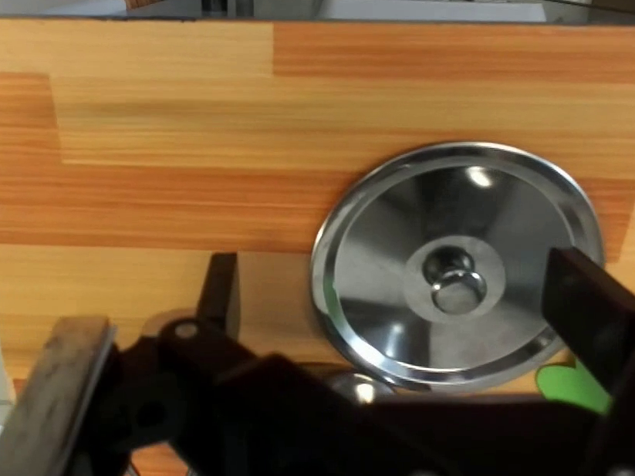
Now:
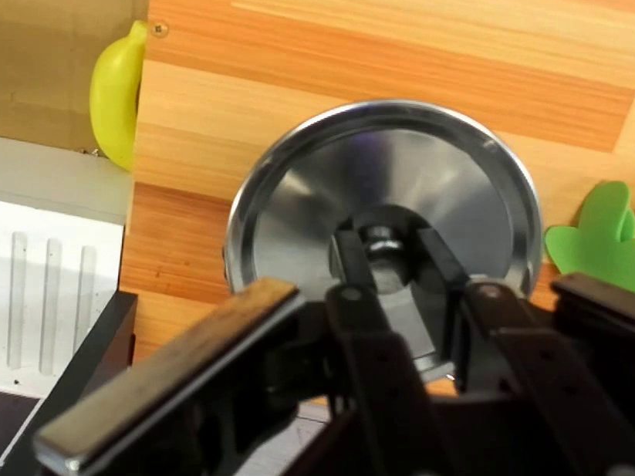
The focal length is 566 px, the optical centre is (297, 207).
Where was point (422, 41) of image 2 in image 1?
[325, 166]
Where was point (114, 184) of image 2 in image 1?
hidden
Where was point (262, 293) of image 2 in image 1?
moved
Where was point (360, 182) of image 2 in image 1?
out of view
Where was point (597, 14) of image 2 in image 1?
[562, 92]
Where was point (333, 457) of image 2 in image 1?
on the gripper
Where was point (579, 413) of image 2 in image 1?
on the gripper
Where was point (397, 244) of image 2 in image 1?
moved
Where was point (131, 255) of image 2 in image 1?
hidden
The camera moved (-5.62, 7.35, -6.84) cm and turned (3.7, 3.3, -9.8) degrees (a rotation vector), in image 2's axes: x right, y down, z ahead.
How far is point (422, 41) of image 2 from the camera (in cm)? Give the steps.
Same point in image 1: (325, 166)
Lens distortion: small
Without the rotation = (325, 166) rotated by (-3.7, -3.3, 9.8) degrees = (296, 205)
Disparity in y = 205 - 41 = 164 px
Pixels from centre = 205 - 207 = -2 px
Depth = (focal length * move down - pixels from centre * move ahead) / disparity = (566 * 7.35 - (-2) * (-6.84)) / 164 = (4160.1 - 13.68) / 164 = 4146.42 / 164 = 25.3 cm
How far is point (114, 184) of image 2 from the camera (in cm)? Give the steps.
Same point in image 1: hidden, so can't triangulate
Depth by eye: about 34.2 cm
